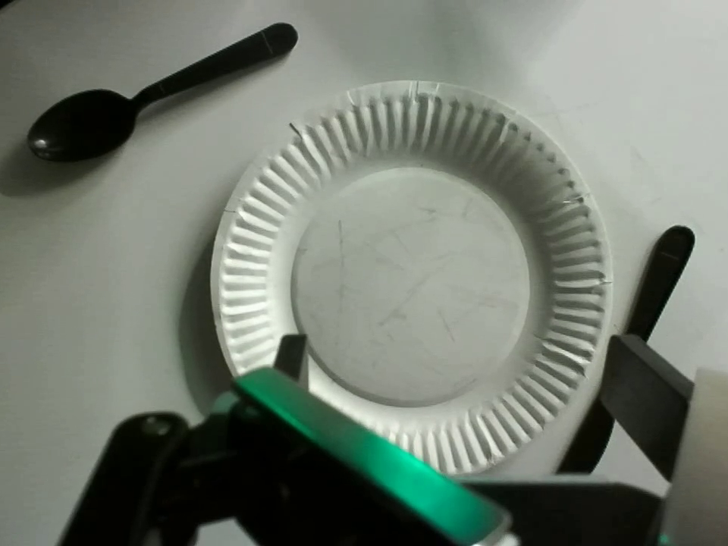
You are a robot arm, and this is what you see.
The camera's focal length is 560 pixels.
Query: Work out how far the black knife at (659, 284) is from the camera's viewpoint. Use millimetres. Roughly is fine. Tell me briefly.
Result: I'd say 343 mm.
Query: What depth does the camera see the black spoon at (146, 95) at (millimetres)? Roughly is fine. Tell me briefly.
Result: Close to 316 mm.
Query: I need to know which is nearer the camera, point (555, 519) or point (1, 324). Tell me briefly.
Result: The nearer one is point (555, 519).
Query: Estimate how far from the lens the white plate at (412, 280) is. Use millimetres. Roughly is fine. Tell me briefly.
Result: Somewhere near 334 mm.
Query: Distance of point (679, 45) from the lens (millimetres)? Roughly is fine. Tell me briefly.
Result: Depth: 338 mm.
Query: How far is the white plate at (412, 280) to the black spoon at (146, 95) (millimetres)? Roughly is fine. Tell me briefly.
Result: It's about 187 mm.
